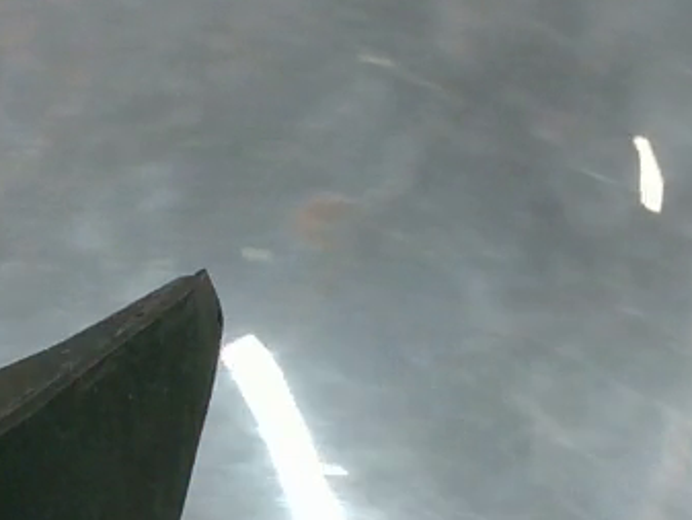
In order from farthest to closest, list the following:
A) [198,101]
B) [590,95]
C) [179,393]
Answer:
[198,101]
[590,95]
[179,393]

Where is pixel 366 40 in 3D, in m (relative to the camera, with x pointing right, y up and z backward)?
(0.007, 0.070, -0.278)

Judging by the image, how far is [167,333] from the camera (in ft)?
0.424

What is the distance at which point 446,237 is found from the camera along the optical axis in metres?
0.275

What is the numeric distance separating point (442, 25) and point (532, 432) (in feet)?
0.422

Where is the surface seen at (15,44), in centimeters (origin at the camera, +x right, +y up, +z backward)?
(-10.9, 7.3, -31.2)

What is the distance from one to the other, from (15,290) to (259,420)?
0.311 ft

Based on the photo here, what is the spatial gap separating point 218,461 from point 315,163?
101 millimetres

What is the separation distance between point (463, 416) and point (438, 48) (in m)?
0.114

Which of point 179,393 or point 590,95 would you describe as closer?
point 179,393

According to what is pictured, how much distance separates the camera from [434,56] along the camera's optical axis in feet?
0.894

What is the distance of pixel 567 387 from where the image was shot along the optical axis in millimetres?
267

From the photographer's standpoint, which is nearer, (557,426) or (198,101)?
(557,426)

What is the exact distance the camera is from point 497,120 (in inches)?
10.55

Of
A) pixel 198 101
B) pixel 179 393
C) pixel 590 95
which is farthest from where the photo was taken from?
pixel 198 101

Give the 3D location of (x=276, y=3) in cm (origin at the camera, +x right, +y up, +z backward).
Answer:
(-2.1, 8.3, -28.6)

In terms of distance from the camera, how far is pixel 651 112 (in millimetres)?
255

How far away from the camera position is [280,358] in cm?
29.2

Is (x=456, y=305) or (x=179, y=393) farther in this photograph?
(x=456, y=305)

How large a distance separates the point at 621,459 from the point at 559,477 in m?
0.020

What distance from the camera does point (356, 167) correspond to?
0.281 meters

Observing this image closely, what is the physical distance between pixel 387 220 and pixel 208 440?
0.302ft

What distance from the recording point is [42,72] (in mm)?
310
